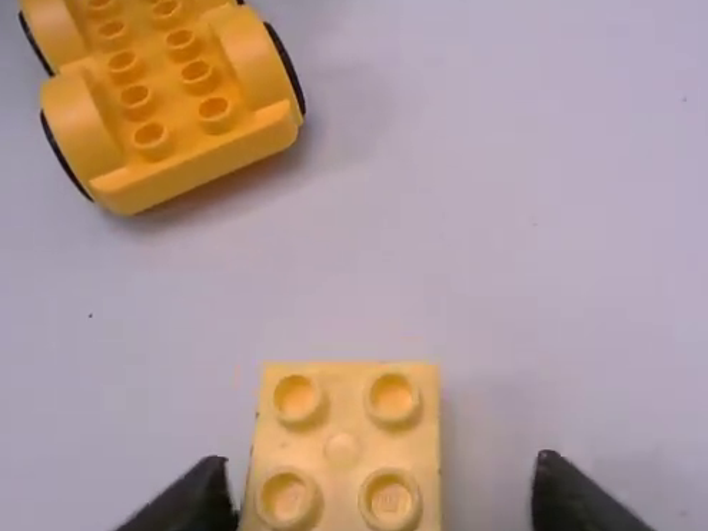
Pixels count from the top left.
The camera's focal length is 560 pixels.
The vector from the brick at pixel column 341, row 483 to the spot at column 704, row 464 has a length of 6.9 centimetres.
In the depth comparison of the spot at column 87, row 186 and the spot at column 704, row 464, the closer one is the spot at column 704, row 464.
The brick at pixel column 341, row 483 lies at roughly 8.6 centimetres from the camera.
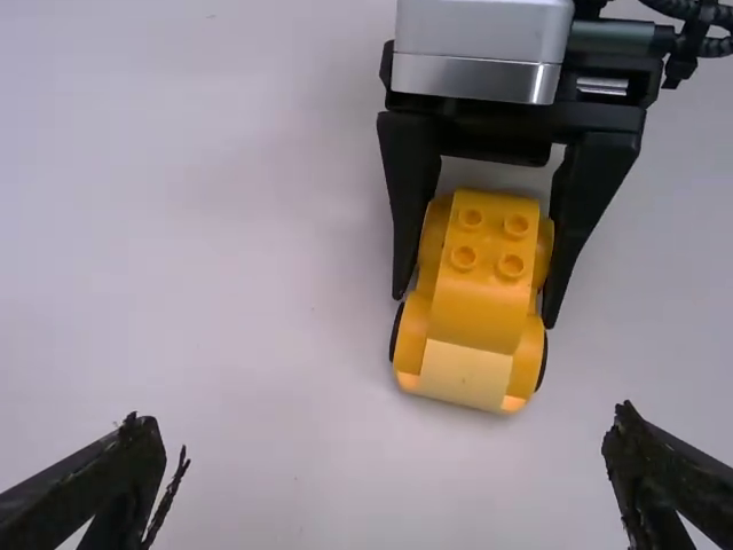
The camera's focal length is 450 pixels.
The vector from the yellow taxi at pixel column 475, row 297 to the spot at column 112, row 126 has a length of 25.6 centimetres.
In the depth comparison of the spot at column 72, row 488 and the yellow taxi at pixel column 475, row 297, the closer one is the spot at column 72, row 488.
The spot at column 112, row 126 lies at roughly 27.9 centimetres from the camera.
